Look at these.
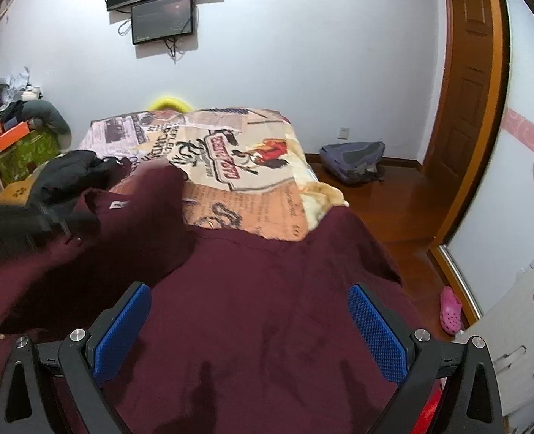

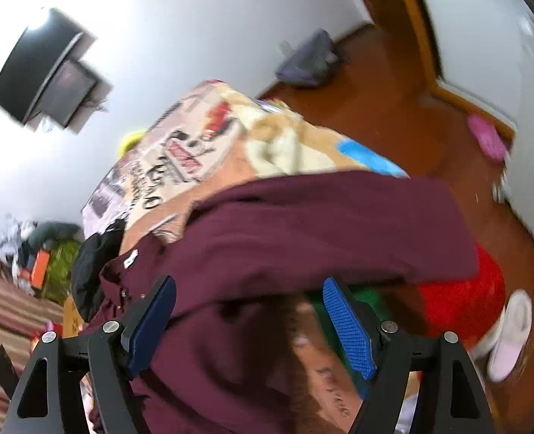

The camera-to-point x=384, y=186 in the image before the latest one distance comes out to 154 cm.
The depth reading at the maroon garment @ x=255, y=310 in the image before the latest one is 21 cm.
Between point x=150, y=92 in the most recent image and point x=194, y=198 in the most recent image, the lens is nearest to point x=194, y=198 in the most recent image.
